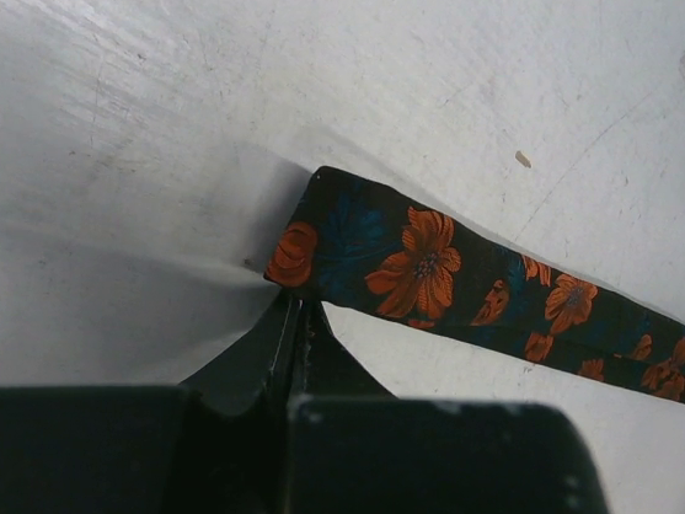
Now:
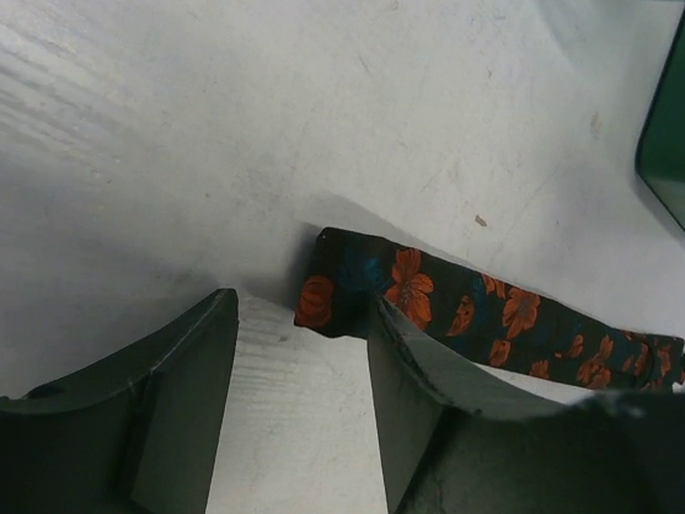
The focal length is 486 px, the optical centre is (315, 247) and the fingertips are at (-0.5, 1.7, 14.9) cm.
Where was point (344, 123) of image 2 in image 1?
out of view
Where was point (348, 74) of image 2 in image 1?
out of view
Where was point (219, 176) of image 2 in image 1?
[155, 33]
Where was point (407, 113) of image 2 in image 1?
out of view
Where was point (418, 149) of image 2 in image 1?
[440, 49]
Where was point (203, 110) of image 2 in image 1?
out of view
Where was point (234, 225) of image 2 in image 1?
[178, 108]
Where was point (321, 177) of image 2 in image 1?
[303, 62]
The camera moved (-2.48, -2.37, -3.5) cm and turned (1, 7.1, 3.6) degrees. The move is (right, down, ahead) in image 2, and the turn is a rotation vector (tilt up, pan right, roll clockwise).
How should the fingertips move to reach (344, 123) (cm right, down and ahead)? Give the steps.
Match in image 1: out of view, so can't triangulate
Depth by eye ≈ 16.7 cm
Right of the camera = (x − centre x) × depth ÷ focal length = (344 − 315) × 16.7 ÷ 486 = 1.0 cm
Down from the camera = (y − centre y) × depth ÷ focal length = (123 − 247) × 16.7 ÷ 486 = -4.3 cm
From the fingertips = (right, down, depth) − fingertips = (1.0, -4.3, 16.7) − (-0.5, 1.7, 14.9) = (1.5, -6.0, 1.8) cm
Between the fingers? no
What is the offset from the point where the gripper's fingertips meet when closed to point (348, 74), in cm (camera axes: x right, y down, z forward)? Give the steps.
Match in image 1: out of view, so can't triangulate
Depth by eye ≈ 16.3 cm
Right of the camera = (x − centre x) × depth ÷ focal length = (348 − 315) × 16.3 ÷ 486 = 1.1 cm
Down from the camera = (y − centre y) × depth ÷ focal length = (74 − 247) × 16.3 ÷ 486 = -5.8 cm
From the fingertips = (right, down, depth) − fingertips = (1.1, -5.8, 16.3) − (-0.5, 1.7, 14.9) = (1.6, -7.5, 1.4) cm
Between the fingers? no
